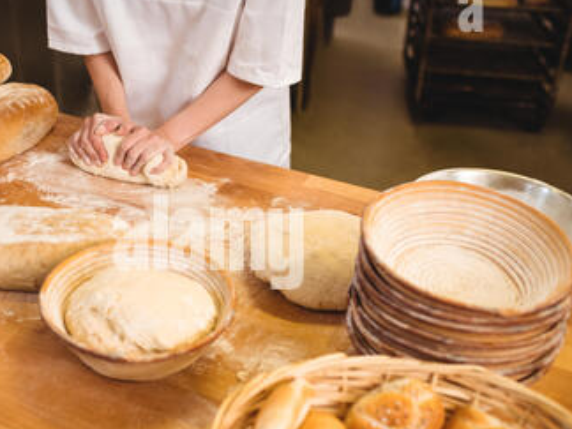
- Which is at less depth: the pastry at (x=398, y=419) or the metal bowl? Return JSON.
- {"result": "pastry"}
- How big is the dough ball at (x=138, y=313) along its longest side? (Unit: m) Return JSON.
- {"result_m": 0.167}
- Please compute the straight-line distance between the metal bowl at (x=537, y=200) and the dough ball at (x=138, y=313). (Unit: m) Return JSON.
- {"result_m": 0.568}
